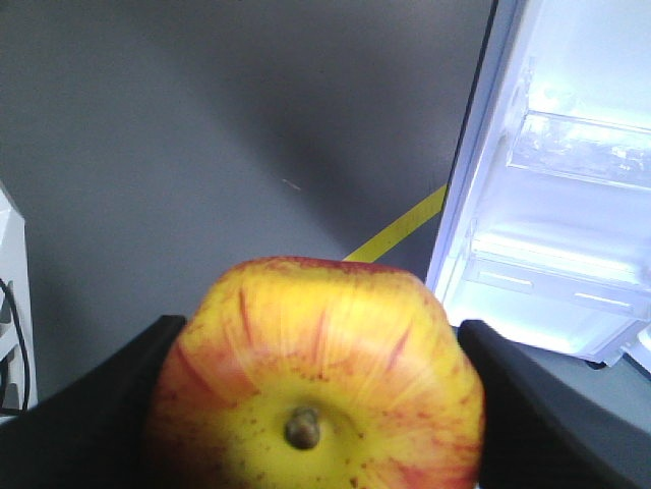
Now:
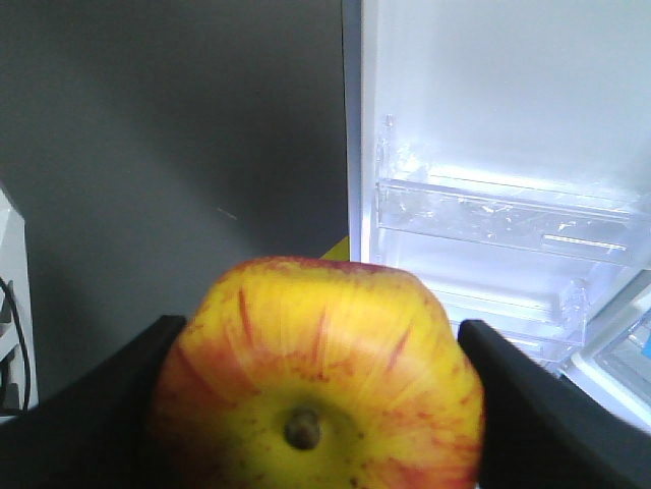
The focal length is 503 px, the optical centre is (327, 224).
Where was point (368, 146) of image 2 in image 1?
[506, 86]
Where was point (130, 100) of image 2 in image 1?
[197, 74]
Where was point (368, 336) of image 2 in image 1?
moved
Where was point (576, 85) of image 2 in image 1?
out of view
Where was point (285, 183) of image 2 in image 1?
[348, 159]
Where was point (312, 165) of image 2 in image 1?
[374, 143]
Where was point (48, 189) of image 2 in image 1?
[120, 154]
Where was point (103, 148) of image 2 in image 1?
[171, 118]
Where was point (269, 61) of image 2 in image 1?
[331, 42]
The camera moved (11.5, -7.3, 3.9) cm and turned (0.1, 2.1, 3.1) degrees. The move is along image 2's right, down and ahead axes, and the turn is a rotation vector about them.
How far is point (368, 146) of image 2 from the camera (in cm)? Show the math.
Same point in image 1: (506, 86)
Lens distortion: small
Without the rotation = (506, 86) rotated by (-0.1, -2.1, -3.1) degrees = (478, 80)
Parallax in x = 478 - 368 = 110 px
Pixels from centre = 478 - 327 = 151 px
Depth = (focal length * move right - pixels from centre * move ahead) / parallax = (503 * 11.5 - 151 * 3.9) / 110 = (5784.5 - 588.9) / 110 = 5195.6 / 110 = 47.2 cm
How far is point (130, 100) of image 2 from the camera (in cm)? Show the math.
Same point in image 1: (197, 74)
Lens distortion: small
Without the rotation = (197, 74) rotated by (-0.1, -2.1, -3.1) degrees = (169, 81)
Parallax in x = 169 - 130 = 39 px
Pixels from centre = 169 - 327 = -158 px
Depth = (focal length * move right - pixels from centre * move ahead) / parallax = (503 * 11.5 - (-158) * 3.9) / 39 = (5784.5 - (-616.2)) / 39 = 6400.7 / 39 = 164.1 cm
